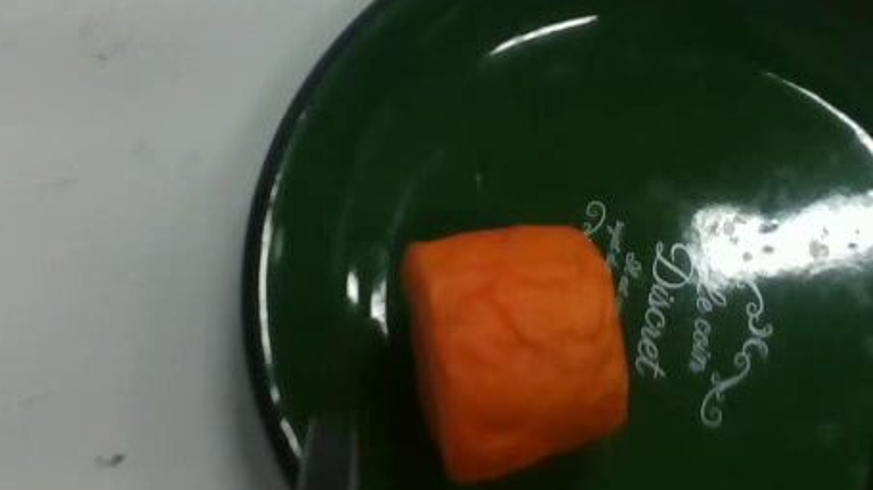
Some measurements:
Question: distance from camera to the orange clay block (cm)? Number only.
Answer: 26.8

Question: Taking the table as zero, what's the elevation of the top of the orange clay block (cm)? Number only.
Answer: 5.8

